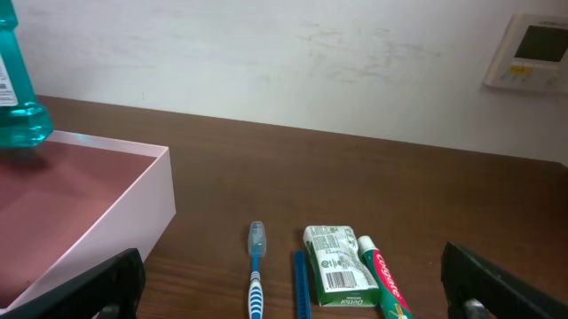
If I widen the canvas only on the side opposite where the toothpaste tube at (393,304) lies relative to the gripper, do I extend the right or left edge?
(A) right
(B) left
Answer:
B
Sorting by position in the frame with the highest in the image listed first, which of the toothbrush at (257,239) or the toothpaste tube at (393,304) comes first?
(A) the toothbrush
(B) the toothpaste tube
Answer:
A
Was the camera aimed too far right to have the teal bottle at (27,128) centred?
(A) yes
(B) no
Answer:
A
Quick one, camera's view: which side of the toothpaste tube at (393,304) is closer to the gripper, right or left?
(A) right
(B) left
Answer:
B
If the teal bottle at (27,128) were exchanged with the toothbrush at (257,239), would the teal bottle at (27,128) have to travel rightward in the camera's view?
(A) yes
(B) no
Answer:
A
